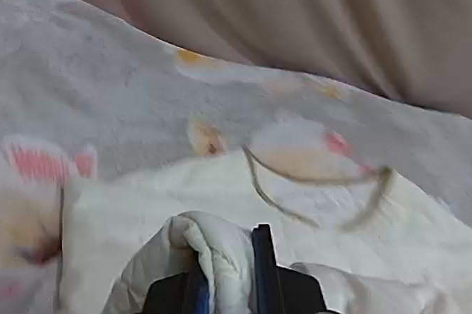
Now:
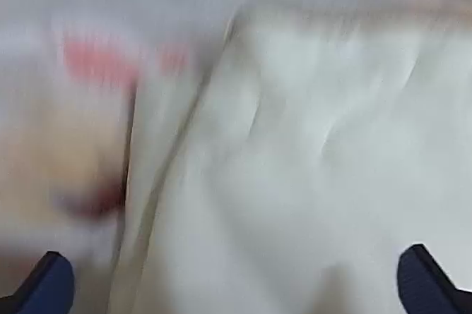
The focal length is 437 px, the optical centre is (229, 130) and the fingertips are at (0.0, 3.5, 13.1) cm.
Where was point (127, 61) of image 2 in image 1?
[55, 164]
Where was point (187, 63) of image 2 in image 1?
[95, 165]
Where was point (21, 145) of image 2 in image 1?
out of view
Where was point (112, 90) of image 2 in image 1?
[48, 184]
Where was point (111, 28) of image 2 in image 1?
[42, 141]
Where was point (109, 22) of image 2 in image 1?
[41, 137]
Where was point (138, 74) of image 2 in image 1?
[63, 173]
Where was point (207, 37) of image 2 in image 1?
[108, 143]
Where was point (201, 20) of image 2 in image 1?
[104, 131]
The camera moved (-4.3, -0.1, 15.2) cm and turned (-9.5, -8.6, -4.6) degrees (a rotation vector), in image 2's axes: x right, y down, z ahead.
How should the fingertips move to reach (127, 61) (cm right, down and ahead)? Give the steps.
Same point in image 1: (55, 164)
Lens distortion: too large to triangulate
Estimated depth ≈ 28.4 cm
Right of the camera ≈ -6.8 cm
Down from the camera ≈ -4.6 cm
Offset = (right, down, depth) - fingertips = (-6.8, -4.6, 28.4) - (0.0, 3.5, 13.1) = (-6.8, -8.1, 15.3) cm
Would closing now pinch that exact spot? no
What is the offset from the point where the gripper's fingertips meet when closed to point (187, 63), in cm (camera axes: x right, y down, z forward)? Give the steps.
Same point in image 1: (95, 165)
Lens distortion: too large to triangulate
Estimated depth ≈ 29.9 cm
Right of the camera = (x - centre x) × depth / focal length = (187 - 229) × 29.9 / 437 = -2.9 cm
Down from the camera = (y - centre y) × depth / focal length = (63 - 130) × 29.9 / 437 = -4.6 cm
Offset = (right, down, depth) - fingertips = (-2.9, -4.6, 29.9) - (0.0, 3.5, 13.1) = (-2.9, -8.1, 16.8) cm
Would closing now pinch that exact spot? no
